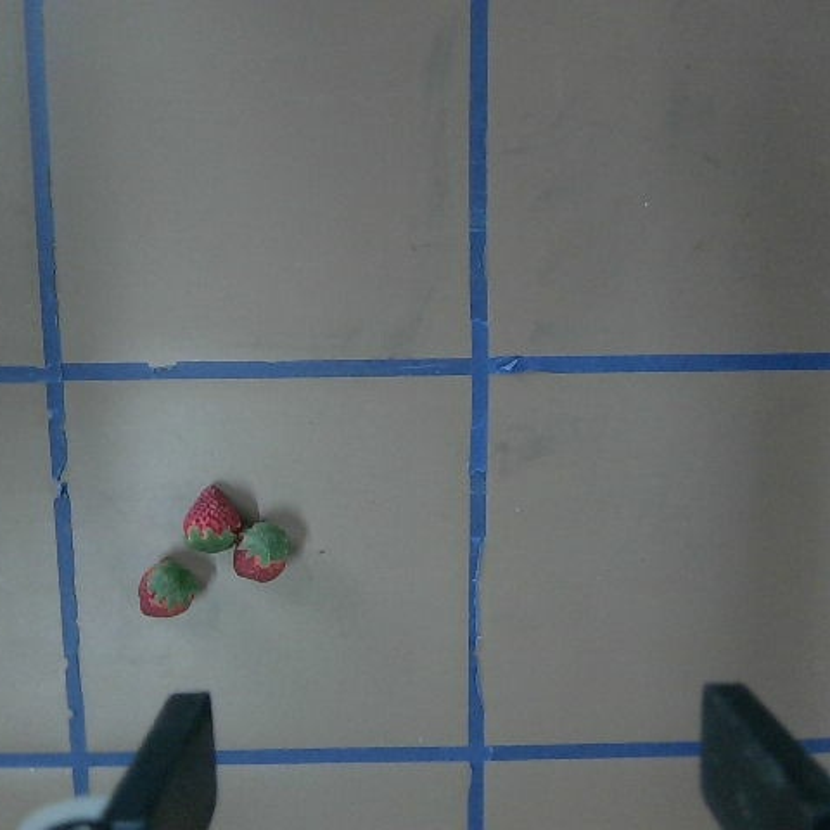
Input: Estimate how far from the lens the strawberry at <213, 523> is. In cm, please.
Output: ~44.5 cm
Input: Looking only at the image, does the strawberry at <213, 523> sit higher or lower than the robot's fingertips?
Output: higher
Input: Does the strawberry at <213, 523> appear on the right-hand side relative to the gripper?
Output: no
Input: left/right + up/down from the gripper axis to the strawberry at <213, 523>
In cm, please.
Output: left by 11.4 cm; down by 3.0 cm
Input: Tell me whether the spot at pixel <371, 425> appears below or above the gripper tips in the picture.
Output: above
